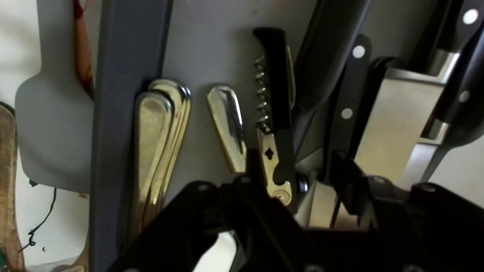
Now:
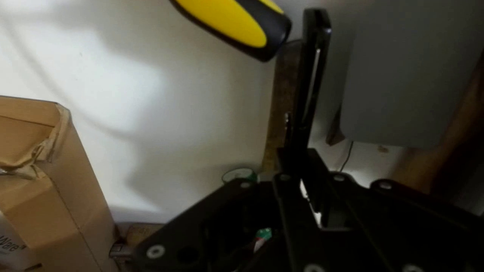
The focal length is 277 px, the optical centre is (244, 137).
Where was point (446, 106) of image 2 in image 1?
[88, 162]
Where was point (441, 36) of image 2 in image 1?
[68, 114]
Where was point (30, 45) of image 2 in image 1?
out of view
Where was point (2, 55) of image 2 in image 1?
out of view
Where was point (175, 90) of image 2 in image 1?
out of view
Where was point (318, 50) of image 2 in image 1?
moved
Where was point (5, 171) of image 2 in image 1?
out of view
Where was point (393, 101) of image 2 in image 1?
[52, 153]
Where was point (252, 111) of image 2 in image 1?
out of view
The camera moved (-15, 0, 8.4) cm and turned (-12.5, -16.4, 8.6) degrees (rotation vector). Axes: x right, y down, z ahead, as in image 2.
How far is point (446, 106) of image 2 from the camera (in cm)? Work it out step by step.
Match in image 1: (88, 162)
Lens distortion: small
Without the rotation = (88, 162) rotated by (12.5, 16.4, -8.6) degrees = (181, 117)
Parallax in x = 181 - 446 = -265 px
Pixels from centre = 181 - 244 = -63 px
Depth = (focal length × move right - pixels from centre × move ahead) / parallax = (277 × (-15) - (-63) × 8.4) / (-265) = (-4155 - (-529.2)) / (-265) = -3625.8 / (-265) = 13.7 cm
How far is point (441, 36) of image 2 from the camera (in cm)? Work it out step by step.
Match in image 1: (68, 114)
Lens distortion: small
Without the rotation = (68, 114) rotated by (12.5, 16.4, -8.6) degrees = (155, 77)
Parallax in x = 155 - 441 = -286 px
Pixels from centre = 155 - 244 = -89 px
Depth = (focal length × move right - pixels from centre × move ahead) / parallax = (277 × (-15) - (-89) × 8.4) / (-286) = (-4155 - (-747.6)) / (-286) = -3407.4 / (-286) = 11.9 cm
